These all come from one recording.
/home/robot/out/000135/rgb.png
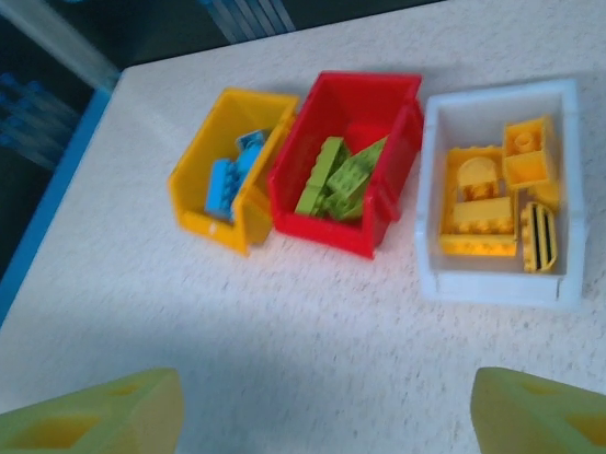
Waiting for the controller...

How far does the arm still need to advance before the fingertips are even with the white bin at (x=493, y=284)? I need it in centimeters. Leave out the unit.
21.9
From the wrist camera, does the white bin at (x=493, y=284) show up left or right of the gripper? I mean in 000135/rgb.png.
right
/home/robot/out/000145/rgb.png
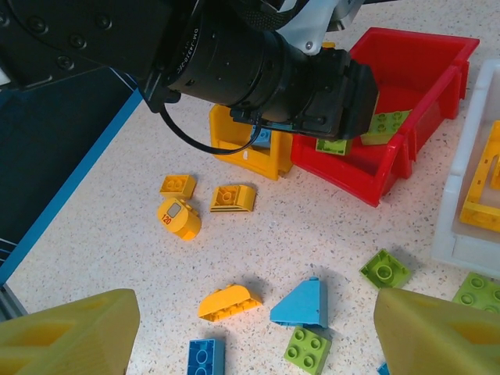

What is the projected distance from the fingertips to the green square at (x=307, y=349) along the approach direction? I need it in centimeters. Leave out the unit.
11.3
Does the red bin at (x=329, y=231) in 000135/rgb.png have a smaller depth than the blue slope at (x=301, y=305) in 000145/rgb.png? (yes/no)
no
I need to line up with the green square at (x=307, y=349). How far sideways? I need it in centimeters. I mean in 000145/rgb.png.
4.9 right
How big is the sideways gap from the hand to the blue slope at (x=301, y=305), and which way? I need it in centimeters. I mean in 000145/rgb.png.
4.4 right
